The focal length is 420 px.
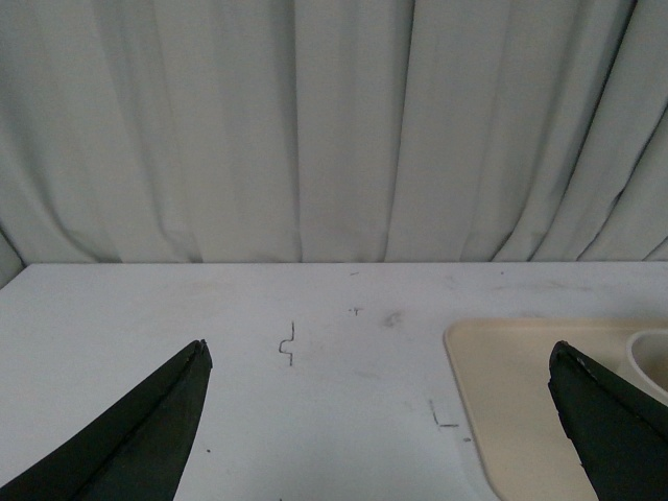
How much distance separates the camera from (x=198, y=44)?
0.424 m

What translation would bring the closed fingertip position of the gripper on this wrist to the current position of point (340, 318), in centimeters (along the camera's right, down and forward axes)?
(0.0, 5.5, 41.0)

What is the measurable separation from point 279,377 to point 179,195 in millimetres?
272

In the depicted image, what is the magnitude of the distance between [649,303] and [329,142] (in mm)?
469

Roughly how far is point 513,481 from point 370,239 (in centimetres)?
34.0

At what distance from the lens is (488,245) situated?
0.611 metres

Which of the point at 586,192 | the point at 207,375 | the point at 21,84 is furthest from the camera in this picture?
the point at 586,192

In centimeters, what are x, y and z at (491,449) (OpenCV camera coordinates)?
(13.6, 16.6, 35.6)

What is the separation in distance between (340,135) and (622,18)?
321 millimetres

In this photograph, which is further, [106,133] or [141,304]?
[141,304]

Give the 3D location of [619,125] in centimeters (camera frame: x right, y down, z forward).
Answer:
(33.9, -15.5, 48.9)

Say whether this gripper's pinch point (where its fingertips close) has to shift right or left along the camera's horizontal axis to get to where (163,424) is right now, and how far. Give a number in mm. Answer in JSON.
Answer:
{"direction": "left", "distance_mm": 41}

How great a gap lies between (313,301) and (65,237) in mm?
365

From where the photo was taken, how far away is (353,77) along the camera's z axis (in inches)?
17.70

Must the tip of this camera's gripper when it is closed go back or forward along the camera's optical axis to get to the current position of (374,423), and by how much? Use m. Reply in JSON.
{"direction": "forward", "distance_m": 0.281}

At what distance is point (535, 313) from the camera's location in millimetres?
525

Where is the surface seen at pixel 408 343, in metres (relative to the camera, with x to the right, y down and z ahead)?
(0.086, 0.100, 0.475)

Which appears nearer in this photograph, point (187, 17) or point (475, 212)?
point (187, 17)

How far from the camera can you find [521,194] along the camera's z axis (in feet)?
1.824

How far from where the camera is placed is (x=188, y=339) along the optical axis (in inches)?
18.81

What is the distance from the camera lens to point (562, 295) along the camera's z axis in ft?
1.833

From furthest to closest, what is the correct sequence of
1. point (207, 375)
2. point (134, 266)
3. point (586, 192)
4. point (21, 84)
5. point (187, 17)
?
point (134, 266) → point (586, 192) → point (21, 84) → point (187, 17) → point (207, 375)

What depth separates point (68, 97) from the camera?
0.453m

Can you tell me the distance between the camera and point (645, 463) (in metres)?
0.073

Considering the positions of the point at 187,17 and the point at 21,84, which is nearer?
the point at 187,17

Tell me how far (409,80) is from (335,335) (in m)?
0.296

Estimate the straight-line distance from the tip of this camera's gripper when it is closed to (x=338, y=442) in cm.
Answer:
30.0
